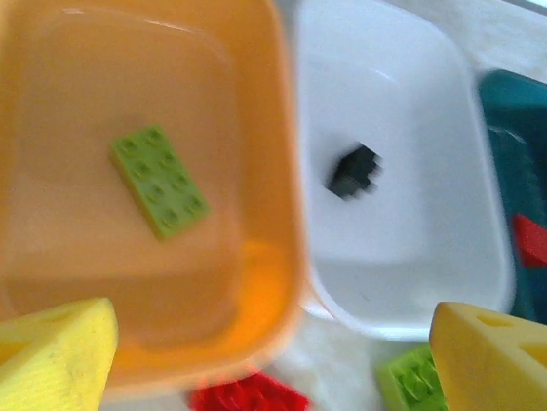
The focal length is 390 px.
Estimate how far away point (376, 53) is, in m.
0.34
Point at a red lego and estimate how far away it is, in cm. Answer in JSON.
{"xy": [255, 391], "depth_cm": 21.1}
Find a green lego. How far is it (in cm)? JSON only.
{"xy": [161, 185], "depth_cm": 22.4}
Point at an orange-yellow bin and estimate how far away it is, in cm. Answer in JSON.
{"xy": [97, 42], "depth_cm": 25.7}
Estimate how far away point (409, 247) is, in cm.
31.2
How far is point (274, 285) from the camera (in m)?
0.20
